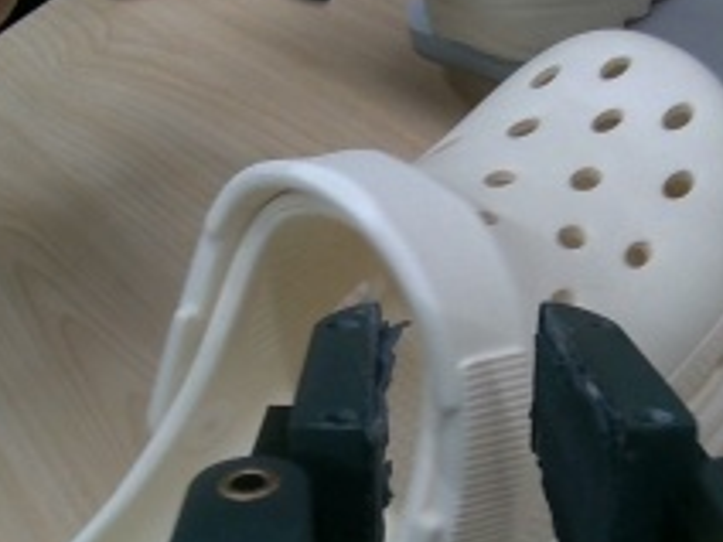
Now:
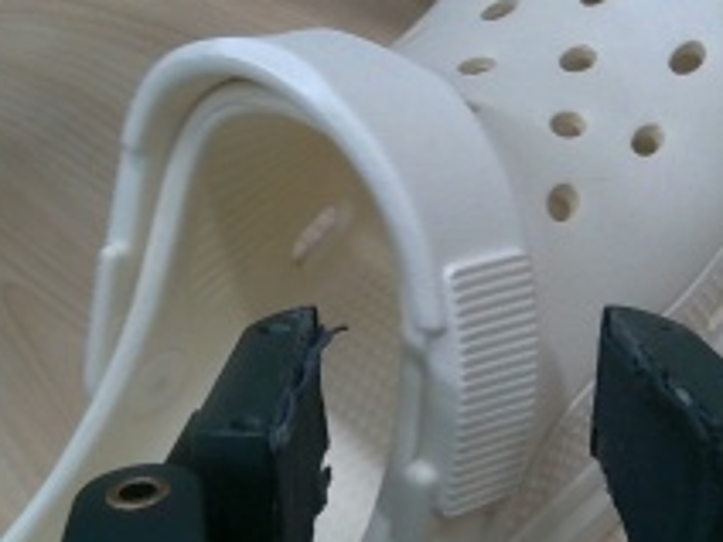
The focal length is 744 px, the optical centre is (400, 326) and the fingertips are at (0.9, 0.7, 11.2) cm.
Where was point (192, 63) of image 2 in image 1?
[265, 176]
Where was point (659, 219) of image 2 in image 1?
[644, 323]
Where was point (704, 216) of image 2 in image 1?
[682, 322]
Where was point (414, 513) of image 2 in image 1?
out of view
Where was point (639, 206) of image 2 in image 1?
[627, 311]
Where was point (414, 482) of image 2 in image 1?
[422, 527]
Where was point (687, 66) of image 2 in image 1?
[677, 192]
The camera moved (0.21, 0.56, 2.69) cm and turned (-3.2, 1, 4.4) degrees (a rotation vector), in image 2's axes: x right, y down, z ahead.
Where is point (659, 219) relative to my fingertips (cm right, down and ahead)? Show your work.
Match in image 1: (644, 323)
Lens distortion: small
With the camera's turn undone = (644, 323) rotated by (3.2, -1, -4.4) degrees = (628, 263)
Disparity in y = 263 - 219 = 44 px
Pixels from centre = 263 - 326 = -63 px
Depth = (focal length * move down - pixels from centre * move ahead) / disparity = (744 * 0.56 - (-63) * 2.69) / 44 = (416.64 - (-169.47)) / 44 = 586.11 / 44 = 13.3 cm
Right of the camera = (x - centre x) * depth / focal length = (659 - 400) * 13.3 / 744 = 4.6 cm
Down from the camera = (y - centre y) * depth / focal length = (219 - 326) * 13.3 / 744 = -1.9 cm
Offset = (right, down, depth) - fingertips = (4.6, -1.9, 13.3) - (0.9, 0.7, 11.2) = (3.7, -2.6, 2.1) cm
Would the fingertips close on that exact spot? no
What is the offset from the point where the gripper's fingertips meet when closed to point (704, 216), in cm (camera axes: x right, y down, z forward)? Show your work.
Match in image 1: (682, 322)
Lens distortion: small
With the camera's turn undone = (682, 322) rotated by (3.2, -1, -4.4) degrees = (665, 260)
Disparity in y = 260 - 216 = 44 px
Pixels from centre = 260 - 326 = -66 px
Depth = (focal length * move down - pixels from centre * move ahead) / disparity = (744 * 0.56 - (-66) * 2.69) / 44 = (416.64 - (-177.54)) / 44 = 594.18 / 44 = 13.5 cm
Right of the camera = (x - centre x) * depth / focal length = (704 - 400) * 13.5 / 744 = 5.5 cm
Down from the camera = (y - centre y) * depth / focal length = (216 - 326) * 13.5 / 744 = -2.0 cm
Offset = (right, down, depth) - fingertips = (5.5, -2.0, 13.5) - (0.9, 0.7, 11.2) = (4.6, -2.7, 2.3) cm
Would the fingertips close on that exact spot? no
